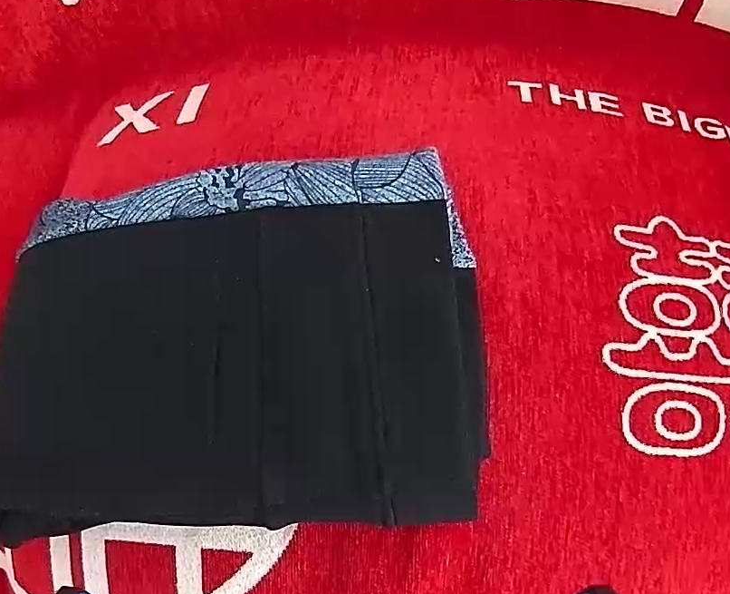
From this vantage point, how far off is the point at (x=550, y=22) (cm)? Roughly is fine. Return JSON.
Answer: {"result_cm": 43}
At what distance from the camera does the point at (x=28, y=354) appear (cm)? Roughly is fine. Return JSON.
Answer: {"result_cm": 29}
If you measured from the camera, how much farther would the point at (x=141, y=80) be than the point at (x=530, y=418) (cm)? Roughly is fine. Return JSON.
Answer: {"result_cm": 17}
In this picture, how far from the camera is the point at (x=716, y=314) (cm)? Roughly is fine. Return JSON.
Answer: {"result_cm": 34}
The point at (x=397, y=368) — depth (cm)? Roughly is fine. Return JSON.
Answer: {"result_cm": 27}
